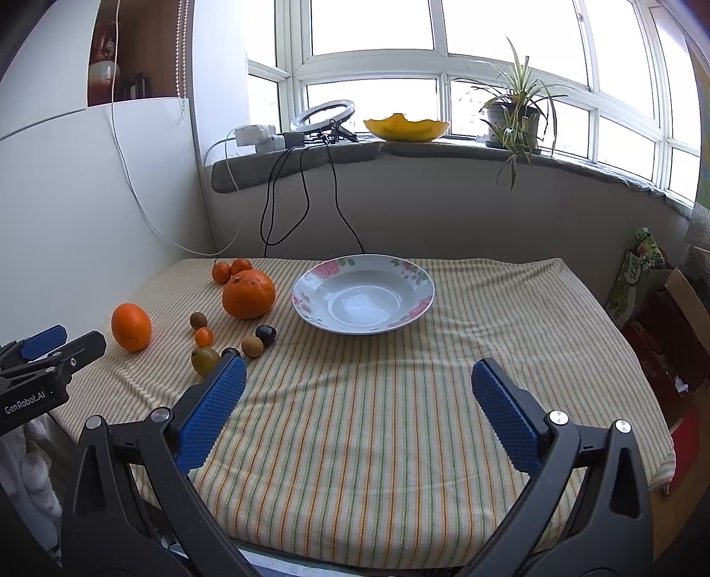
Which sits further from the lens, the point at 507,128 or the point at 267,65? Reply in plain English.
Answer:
The point at 267,65 is the more distant one.
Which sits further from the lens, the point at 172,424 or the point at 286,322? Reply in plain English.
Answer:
The point at 286,322 is the more distant one.
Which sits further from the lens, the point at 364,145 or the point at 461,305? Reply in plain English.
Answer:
The point at 364,145 is the more distant one.
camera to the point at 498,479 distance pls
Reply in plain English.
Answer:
147 mm.
